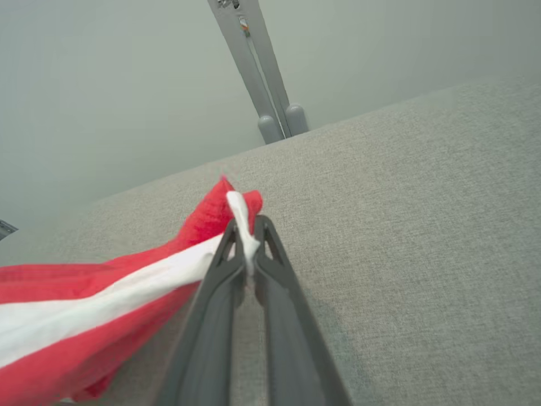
Prompt: Relative to the surface at [403, 327], how far back does the surface at [316, 69] sit? Give it in cm. Answer in a sentence.
Response: The gap is 37.7 cm.

Prompt: Relative to the surface at [72, 251], how far back does the surface at [264, 100] sit? Give it in cm. Answer in a sentence.
Response: The gap is 25.6 cm.

Prompt: Guess how far the surface at [492, 40] is from the lens. Give it in cm. Answer in a sentence.
Response: I'd say 53.8 cm.

